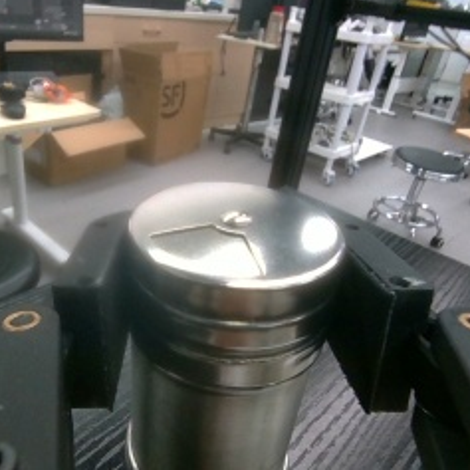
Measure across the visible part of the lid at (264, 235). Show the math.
Real size ≈ 3.8 cm
Edges: (131, 235), (340, 235)
Size in the image = 340 − 131 = 209 px
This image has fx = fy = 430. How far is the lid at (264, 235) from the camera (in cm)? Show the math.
Distance = focal length × real size / size in the image = 430 × 3.8 / 209 = 7.8 cm
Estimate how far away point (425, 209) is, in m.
2.31
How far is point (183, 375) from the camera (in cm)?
7.3
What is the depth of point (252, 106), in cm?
324.9
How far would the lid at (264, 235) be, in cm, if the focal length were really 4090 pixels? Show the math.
Distance = focal length × real size / size in the image = 4090 × 3.8 / 209 = 74.4 cm
